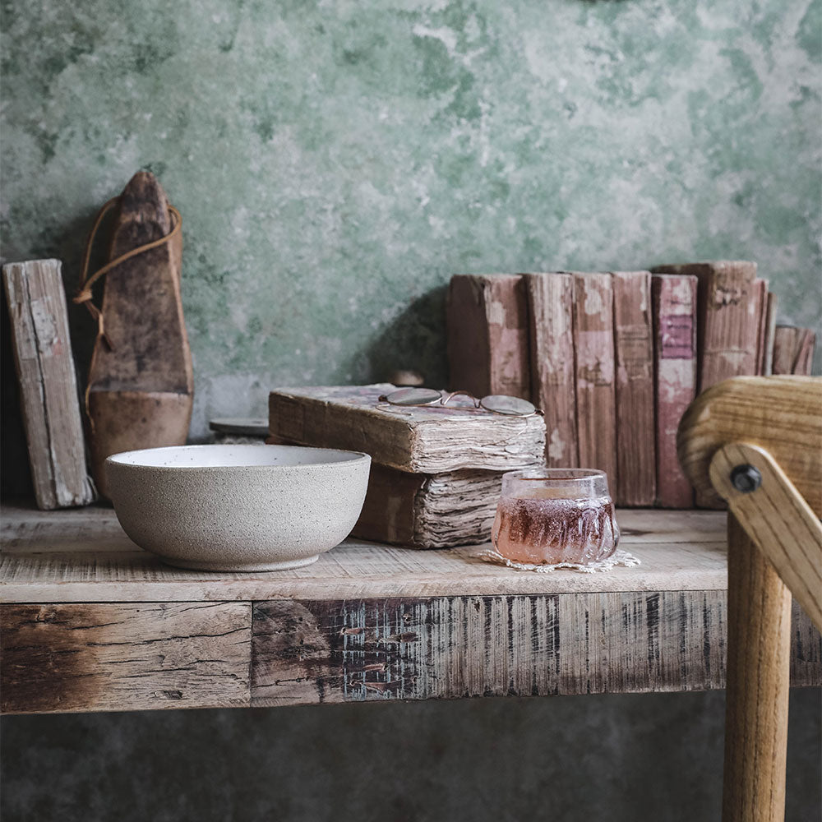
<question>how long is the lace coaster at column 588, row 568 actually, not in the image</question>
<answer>0.117 m</answer>
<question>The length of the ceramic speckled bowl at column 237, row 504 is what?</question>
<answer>0.168 m</answer>
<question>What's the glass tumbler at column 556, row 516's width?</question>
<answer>0.083 m</answer>
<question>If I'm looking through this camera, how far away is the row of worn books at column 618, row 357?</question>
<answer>1.252 m</answer>
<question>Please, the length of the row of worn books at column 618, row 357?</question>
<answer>0.315 m</answer>
